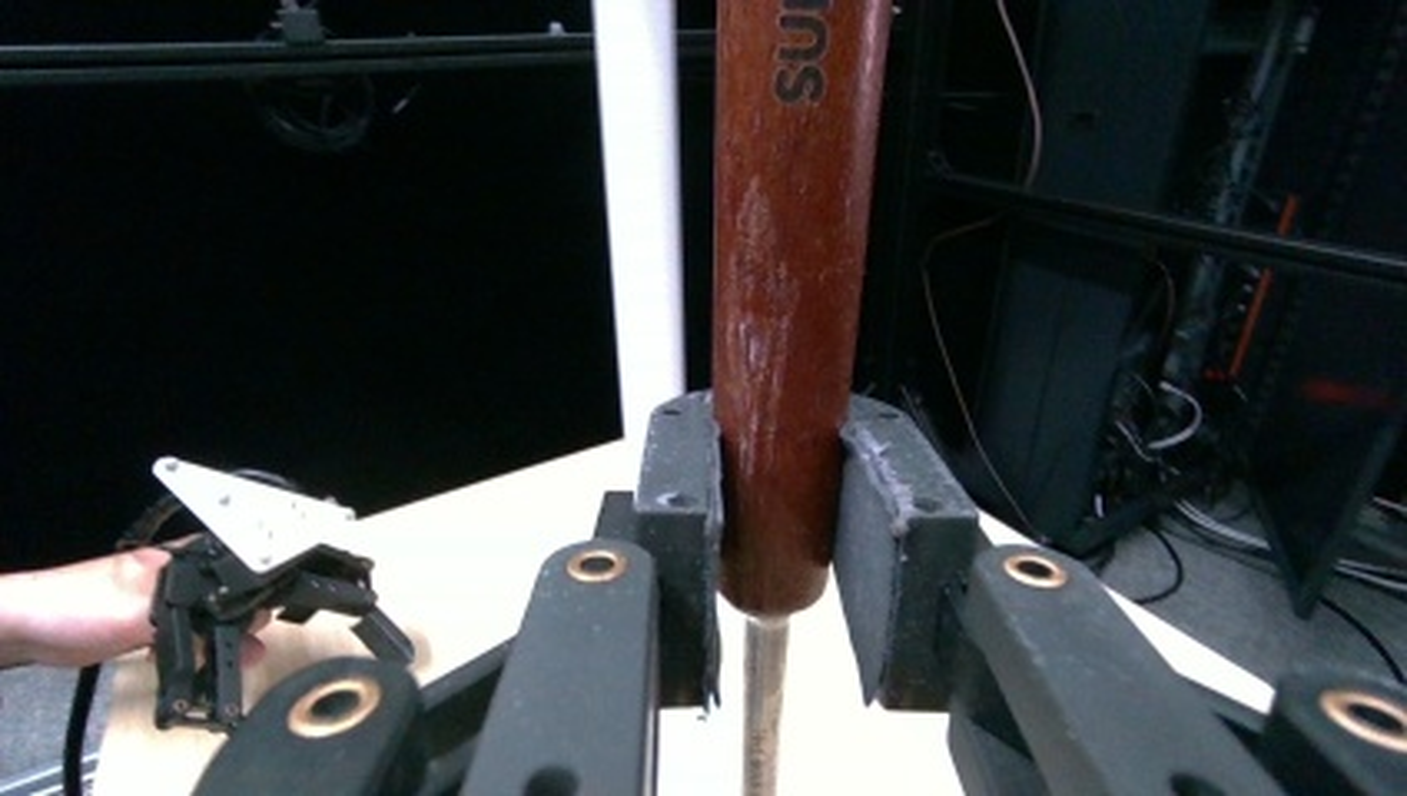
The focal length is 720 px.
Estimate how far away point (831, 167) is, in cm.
7.7
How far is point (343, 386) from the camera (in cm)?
106.3
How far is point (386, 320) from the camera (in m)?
1.06
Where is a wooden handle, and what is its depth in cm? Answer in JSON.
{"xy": [798, 44], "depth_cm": 7.2}
